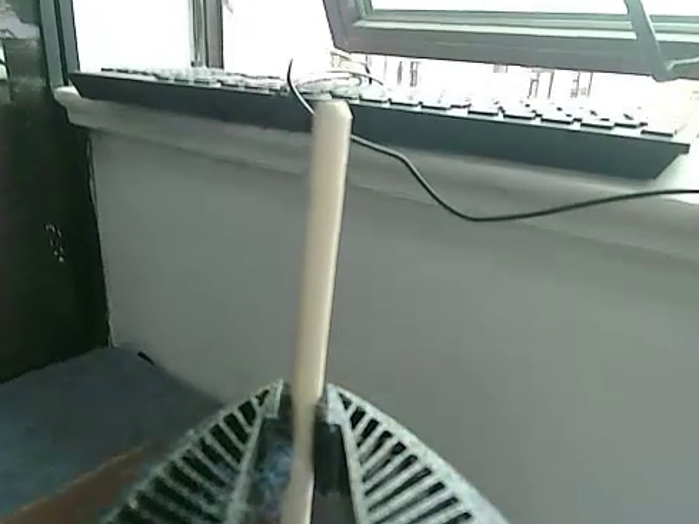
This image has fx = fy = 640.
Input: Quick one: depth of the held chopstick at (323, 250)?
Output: Around 0.117 meters.
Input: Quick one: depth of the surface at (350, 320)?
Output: Around 0.473 meters.
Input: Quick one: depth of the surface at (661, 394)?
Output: Around 0.349 meters.
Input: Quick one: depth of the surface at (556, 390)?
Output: Around 0.386 meters.
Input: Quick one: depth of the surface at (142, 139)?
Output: Around 0.524 meters.
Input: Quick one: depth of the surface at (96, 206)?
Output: Around 0.638 meters.
